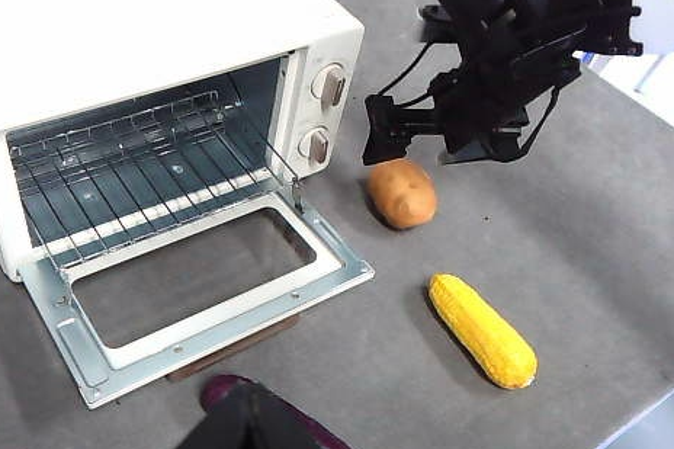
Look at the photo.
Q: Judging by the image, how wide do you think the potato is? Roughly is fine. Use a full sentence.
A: To fit around the potato, the fingers should spread 6 centimeters.
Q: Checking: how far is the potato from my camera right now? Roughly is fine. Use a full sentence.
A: From the lens, the potato is about 69 centimeters away.
